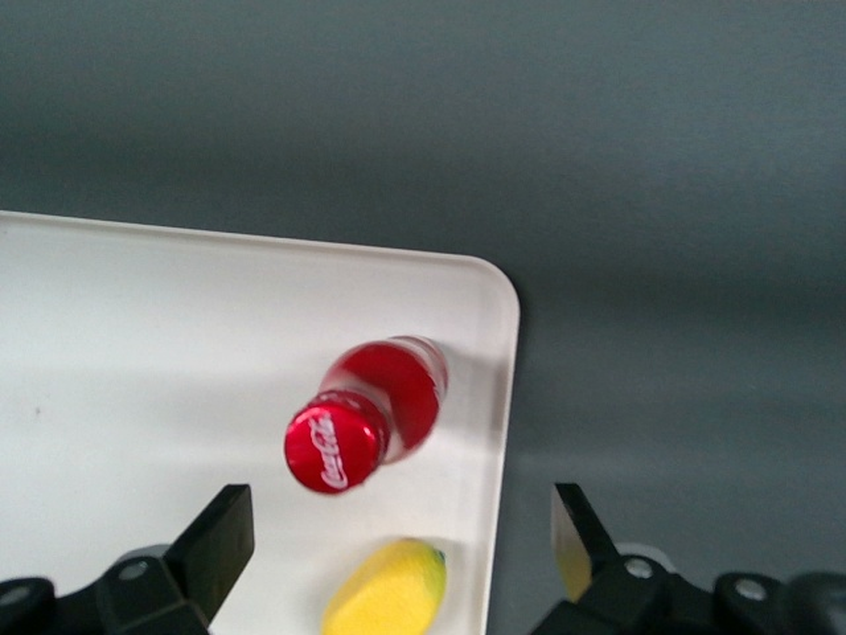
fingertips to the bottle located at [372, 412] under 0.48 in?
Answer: nope
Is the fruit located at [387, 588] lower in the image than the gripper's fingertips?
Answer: yep
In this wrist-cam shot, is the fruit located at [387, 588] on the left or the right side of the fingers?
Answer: left
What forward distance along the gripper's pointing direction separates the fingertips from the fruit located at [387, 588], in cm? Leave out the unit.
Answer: 11.1
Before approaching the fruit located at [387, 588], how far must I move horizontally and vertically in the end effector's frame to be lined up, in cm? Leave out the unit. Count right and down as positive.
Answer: [-1.4, 11.0]
